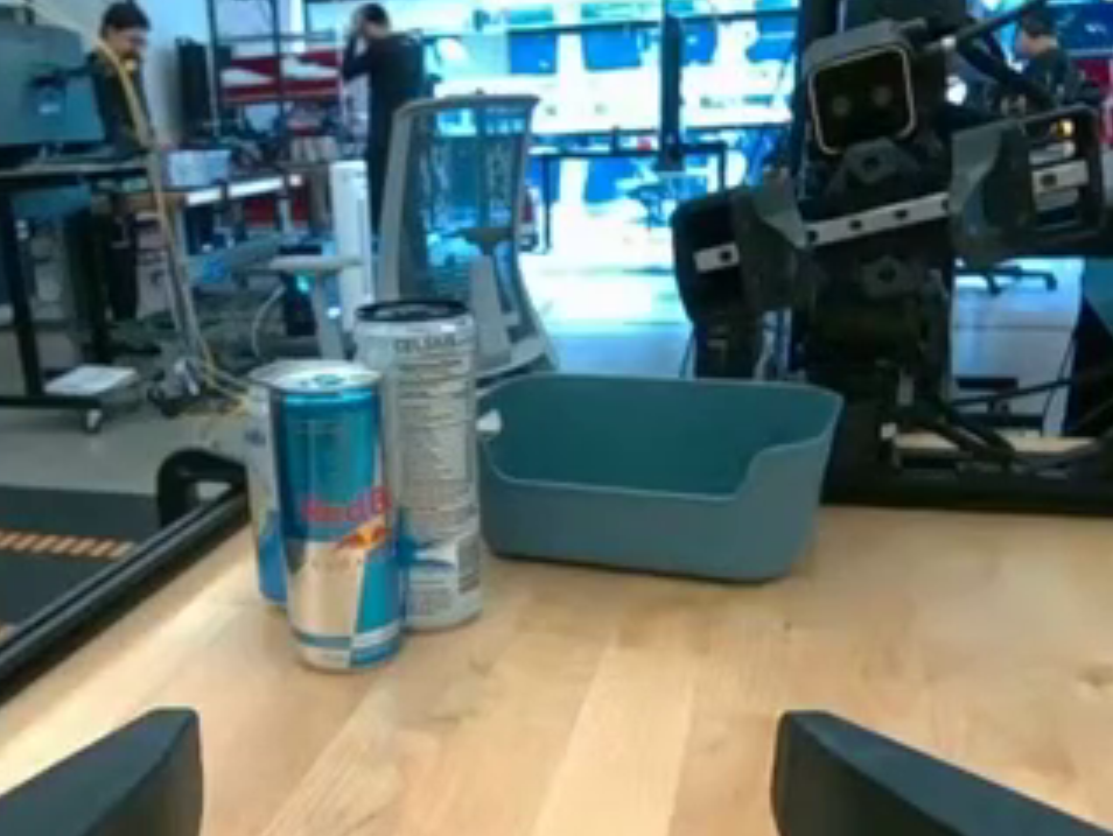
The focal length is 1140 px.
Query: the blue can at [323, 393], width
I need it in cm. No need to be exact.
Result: 5
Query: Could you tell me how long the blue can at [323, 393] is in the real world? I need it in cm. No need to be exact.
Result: 15
